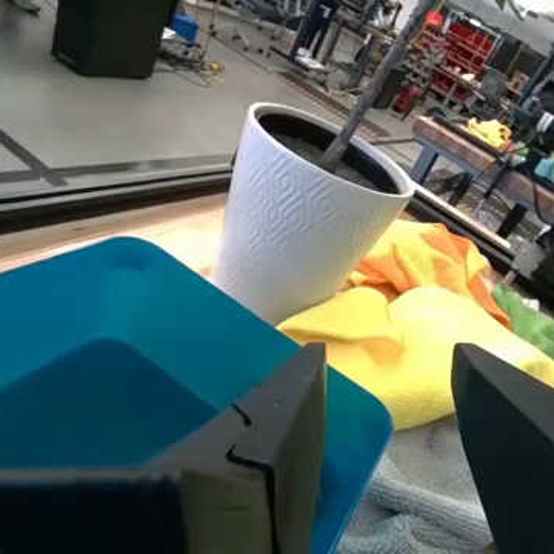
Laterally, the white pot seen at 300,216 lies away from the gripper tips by 4.4 cm to the left.
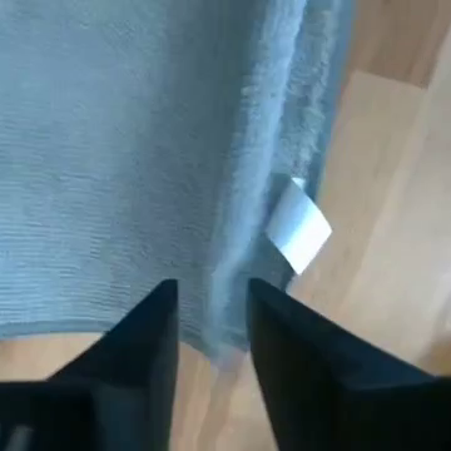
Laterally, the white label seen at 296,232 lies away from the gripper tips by 3.3 cm to the right.
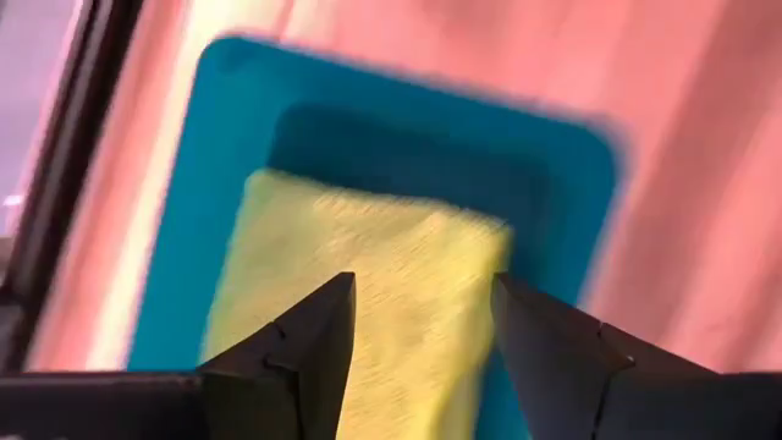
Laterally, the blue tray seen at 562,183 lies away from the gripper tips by 8.0 cm to the right.
